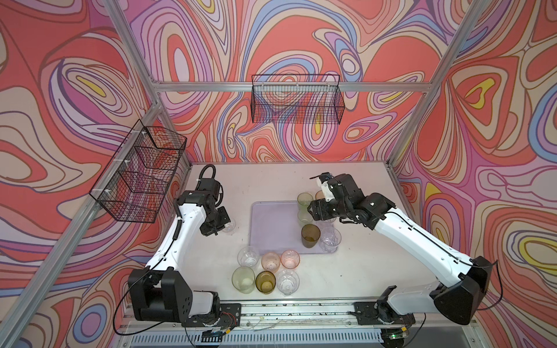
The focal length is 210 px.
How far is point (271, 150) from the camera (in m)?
1.21
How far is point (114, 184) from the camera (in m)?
0.67
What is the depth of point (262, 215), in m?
1.01
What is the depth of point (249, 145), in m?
1.18
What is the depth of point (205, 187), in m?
0.65
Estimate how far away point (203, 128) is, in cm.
109.0
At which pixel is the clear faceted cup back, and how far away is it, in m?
(331, 239), 0.920 m
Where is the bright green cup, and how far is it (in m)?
(305, 198), 0.980 m
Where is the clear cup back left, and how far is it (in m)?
(249, 255), 0.869 m
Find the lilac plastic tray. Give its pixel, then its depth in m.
(274, 226), 0.963 m
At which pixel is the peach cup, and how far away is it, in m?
(271, 261), 0.862 m
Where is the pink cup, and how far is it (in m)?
(290, 259), 0.870 m
